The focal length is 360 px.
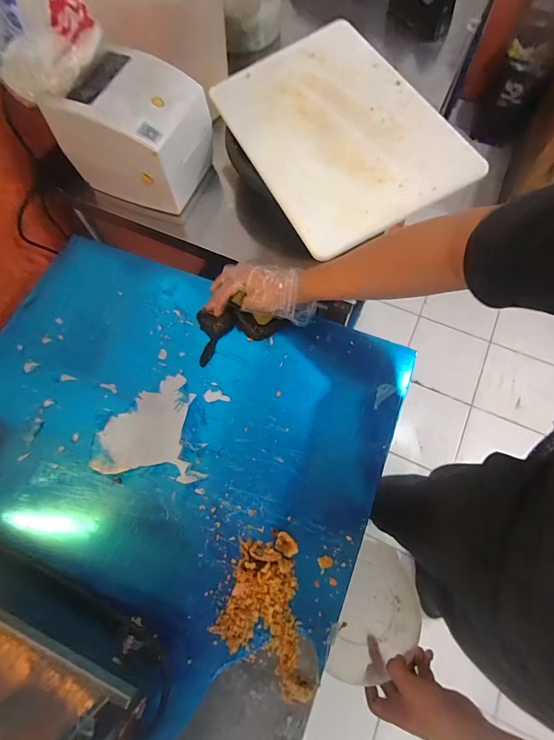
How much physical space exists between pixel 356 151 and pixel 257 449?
508 mm

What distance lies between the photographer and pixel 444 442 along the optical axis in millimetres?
1416

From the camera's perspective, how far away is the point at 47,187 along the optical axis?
0.73m

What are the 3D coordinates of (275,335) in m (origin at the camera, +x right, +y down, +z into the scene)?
(-0.002, -0.058, 0.593)

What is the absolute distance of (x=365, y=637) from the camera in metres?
0.54

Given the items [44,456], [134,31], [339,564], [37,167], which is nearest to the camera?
[339,564]

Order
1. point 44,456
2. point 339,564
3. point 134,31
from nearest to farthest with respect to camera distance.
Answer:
point 339,564, point 44,456, point 134,31

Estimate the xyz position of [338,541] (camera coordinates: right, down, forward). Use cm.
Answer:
(8.3, 23.1, 48.5)

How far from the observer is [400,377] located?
0.57 metres

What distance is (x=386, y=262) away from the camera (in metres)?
0.44

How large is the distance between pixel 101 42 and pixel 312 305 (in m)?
0.53

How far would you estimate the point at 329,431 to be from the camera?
541 mm

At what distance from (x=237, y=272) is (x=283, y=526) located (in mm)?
374

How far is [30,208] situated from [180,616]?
788 millimetres

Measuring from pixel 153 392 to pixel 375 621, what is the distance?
486 millimetres

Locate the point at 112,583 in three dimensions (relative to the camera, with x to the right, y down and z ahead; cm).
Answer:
(-22.1, 28.7, 48.5)

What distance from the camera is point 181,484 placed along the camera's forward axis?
51.8 cm

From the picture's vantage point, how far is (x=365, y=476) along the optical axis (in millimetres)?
518

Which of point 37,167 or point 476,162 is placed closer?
point 476,162

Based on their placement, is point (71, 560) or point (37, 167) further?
point (37, 167)

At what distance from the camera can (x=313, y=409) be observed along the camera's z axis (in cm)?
55.3

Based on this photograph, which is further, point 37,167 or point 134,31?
point 37,167

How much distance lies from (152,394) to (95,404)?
0.287 ft
